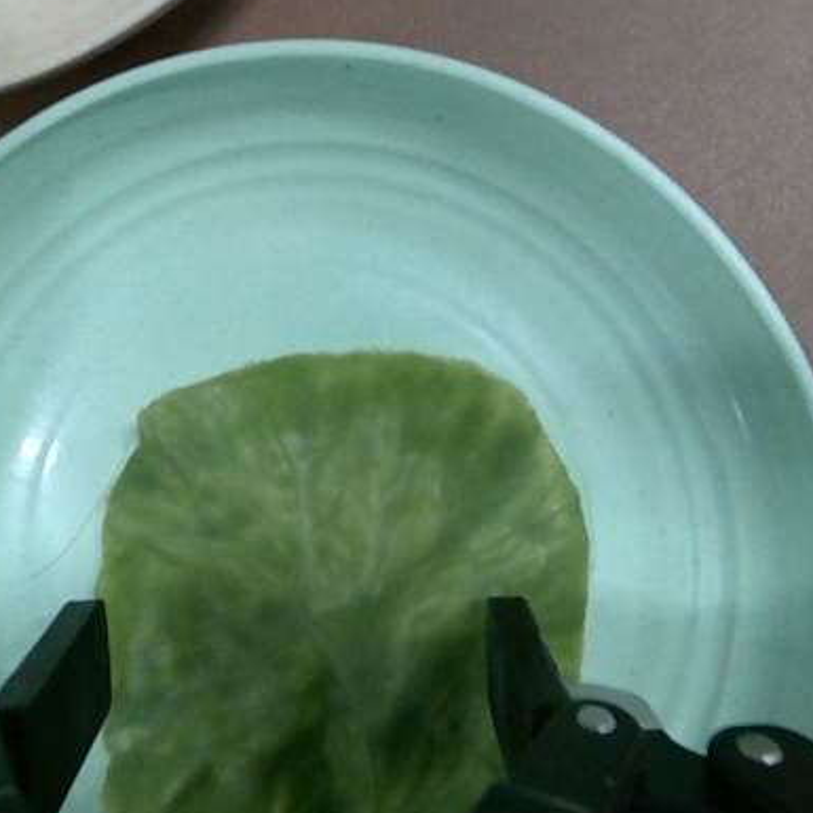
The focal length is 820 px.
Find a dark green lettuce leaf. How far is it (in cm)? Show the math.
Pixel: (336, 533)
Opposite edges: (98, 589), (588, 589)
Apparent size = 588 - 98 = 490 px
Real size ≈ 9.4 cm
Depth = focal length × real size / apparent size = 820 × 9.4 / 490 = 15.7 cm
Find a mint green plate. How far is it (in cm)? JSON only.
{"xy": [305, 195], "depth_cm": 16.8}
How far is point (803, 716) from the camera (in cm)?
14.0
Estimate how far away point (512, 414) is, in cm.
15.9
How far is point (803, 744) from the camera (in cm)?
10.1
